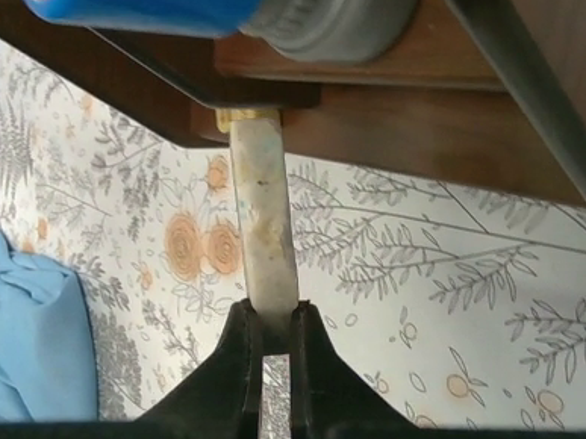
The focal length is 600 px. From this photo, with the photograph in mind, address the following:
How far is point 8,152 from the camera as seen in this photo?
575 millimetres

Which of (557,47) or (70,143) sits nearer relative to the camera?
(557,47)

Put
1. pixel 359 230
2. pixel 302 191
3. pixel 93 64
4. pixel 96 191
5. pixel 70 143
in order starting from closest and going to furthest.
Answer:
pixel 93 64
pixel 359 230
pixel 302 191
pixel 96 191
pixel 70 143

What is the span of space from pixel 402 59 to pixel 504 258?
0.337 feet

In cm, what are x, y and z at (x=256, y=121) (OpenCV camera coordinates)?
(-0.8, -2.2, 13.4)

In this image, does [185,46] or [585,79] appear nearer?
[585,79]

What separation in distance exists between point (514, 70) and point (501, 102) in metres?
0.069

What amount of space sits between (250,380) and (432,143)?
9.2cm

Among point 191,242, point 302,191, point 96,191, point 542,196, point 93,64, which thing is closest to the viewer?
point 542,196

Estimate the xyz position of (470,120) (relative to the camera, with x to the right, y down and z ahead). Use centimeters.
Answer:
(4.5, -2.5, 15.1)

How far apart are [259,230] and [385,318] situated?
11.5 cm

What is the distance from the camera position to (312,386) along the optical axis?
9.0cm

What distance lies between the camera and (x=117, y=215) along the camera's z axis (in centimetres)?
40.5

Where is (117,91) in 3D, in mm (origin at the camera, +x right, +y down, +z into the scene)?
(-67, -48, 226)

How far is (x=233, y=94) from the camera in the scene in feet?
0.556

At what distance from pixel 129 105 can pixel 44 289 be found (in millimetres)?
294

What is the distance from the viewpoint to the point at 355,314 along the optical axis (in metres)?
0.247

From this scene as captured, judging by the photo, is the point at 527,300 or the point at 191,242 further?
the point at 191,242

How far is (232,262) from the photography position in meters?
0.308

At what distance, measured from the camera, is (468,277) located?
0.675ft

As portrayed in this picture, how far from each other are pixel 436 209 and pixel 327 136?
5.2cm

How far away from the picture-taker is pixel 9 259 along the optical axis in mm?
562

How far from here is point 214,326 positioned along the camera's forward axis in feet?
1.068
